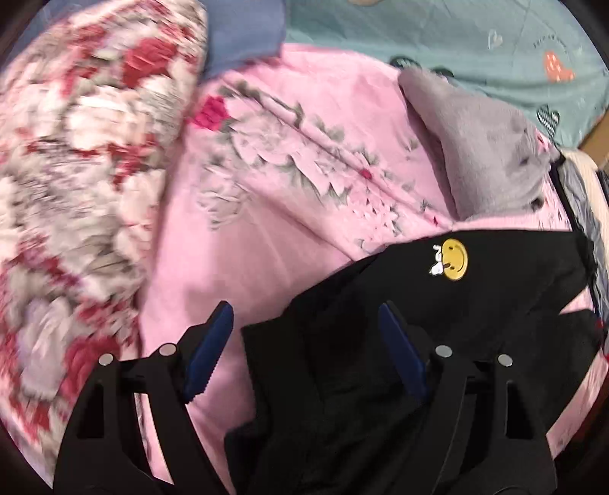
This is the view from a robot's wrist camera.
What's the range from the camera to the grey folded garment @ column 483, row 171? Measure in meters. 0.194 m.
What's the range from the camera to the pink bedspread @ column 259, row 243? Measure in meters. 0.201 m.
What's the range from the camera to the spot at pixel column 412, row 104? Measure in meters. 0.260 m.
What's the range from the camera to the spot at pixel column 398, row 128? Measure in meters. 0.264 m.
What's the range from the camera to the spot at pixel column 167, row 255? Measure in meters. 0.188 m.
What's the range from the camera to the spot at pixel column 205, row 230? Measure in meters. 0.198 m.
